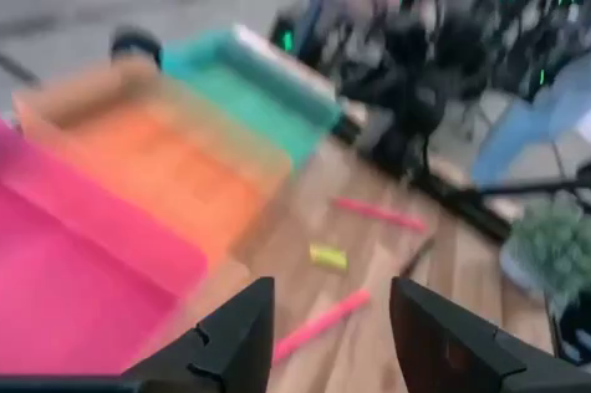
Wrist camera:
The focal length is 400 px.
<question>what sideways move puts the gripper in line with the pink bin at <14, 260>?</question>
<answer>0.263 m to the left</answer>
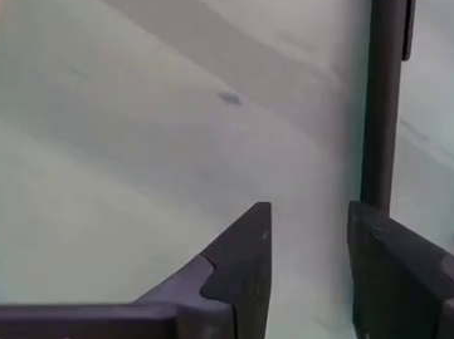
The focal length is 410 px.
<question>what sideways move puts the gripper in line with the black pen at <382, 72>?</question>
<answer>0.022 m to the right</answer>
